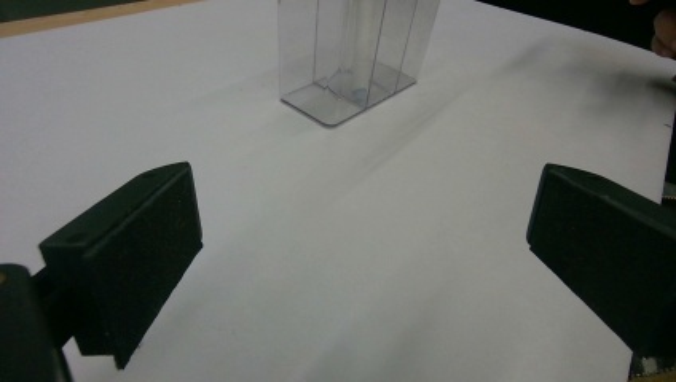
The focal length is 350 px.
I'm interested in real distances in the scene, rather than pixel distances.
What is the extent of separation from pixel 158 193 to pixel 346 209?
0.455 ft

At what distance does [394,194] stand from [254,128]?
0.382ft

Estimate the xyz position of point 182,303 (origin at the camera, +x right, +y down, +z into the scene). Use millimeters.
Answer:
(-70, 50, 155)

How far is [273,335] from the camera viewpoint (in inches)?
5.79

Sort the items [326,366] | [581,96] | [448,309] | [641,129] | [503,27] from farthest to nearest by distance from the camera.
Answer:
[503,27] > [581,96] > [641,129] > [448,309] > [326,366]

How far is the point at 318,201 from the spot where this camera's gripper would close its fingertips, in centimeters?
10.2

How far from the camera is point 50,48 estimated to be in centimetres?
31.9

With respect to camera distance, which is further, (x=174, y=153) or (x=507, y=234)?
(x=174, y=153)

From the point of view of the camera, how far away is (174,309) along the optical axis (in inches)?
5.98

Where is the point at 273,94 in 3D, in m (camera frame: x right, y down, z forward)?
(-0.055, -0.082, 0.292)

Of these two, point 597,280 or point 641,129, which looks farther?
point 641,129

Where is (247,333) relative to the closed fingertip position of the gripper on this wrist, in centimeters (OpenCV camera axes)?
(-4.3, 6.5, 3.9)

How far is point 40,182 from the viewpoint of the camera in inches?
7.90

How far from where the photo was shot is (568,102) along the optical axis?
1.077 feet

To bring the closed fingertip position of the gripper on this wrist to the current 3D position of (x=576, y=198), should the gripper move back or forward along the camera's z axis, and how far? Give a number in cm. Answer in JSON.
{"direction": "back", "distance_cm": 3.0}

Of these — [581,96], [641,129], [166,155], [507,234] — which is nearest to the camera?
[507,234]

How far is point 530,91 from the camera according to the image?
0.34m

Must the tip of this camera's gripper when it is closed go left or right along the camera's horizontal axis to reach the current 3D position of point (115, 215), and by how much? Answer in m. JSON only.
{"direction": "left", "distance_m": 0.046}

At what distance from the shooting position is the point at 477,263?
183mm

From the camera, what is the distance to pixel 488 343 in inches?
5.95

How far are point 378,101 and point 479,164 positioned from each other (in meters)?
0.10

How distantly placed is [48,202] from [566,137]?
0.36 metres

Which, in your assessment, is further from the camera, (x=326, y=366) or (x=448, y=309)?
(x=448, y=309)

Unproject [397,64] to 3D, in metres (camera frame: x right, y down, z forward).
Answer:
(0.049, -0.104, 0.282)

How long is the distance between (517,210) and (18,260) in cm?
26.9

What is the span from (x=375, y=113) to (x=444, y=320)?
0.583 feet

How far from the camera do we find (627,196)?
0.238ft
